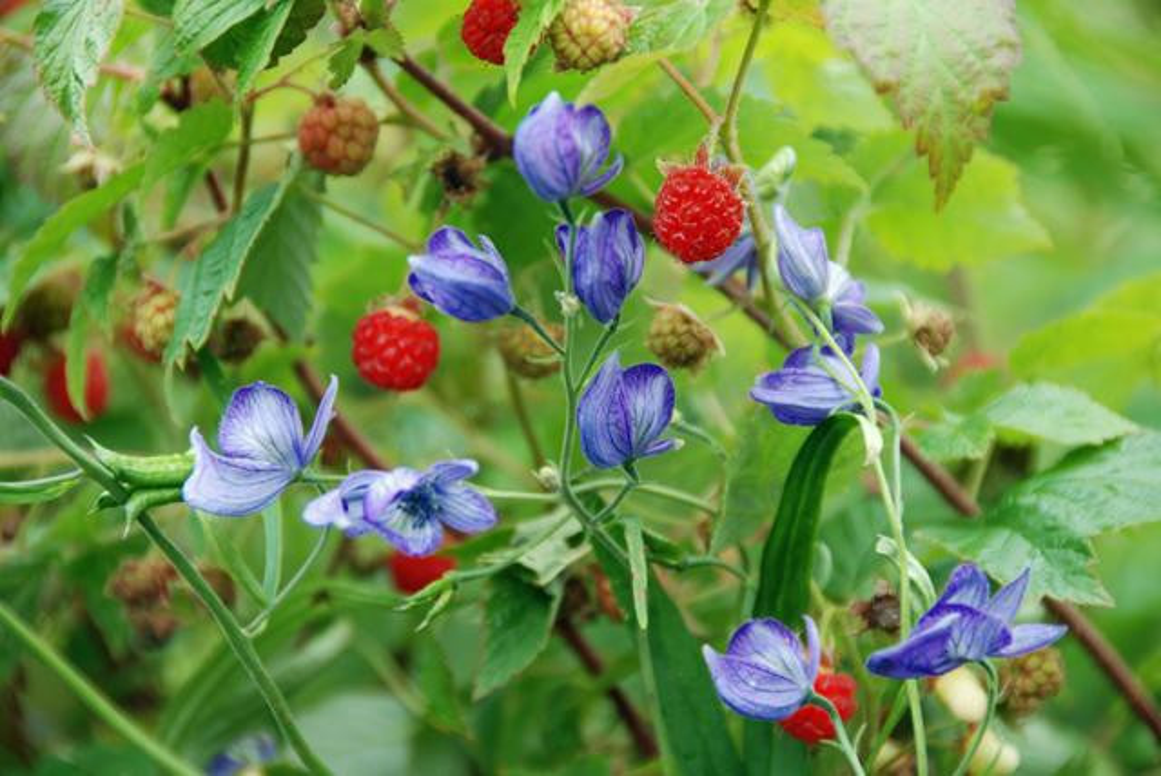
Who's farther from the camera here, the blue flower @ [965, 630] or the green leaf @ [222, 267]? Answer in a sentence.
The green leaf is more distant.

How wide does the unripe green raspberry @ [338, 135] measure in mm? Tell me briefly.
Around 14 millimeters, I'd say.

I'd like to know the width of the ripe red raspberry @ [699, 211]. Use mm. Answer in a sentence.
It's about 18 millimeters across.

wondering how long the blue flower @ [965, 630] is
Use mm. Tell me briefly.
29 millimeters, roughly.

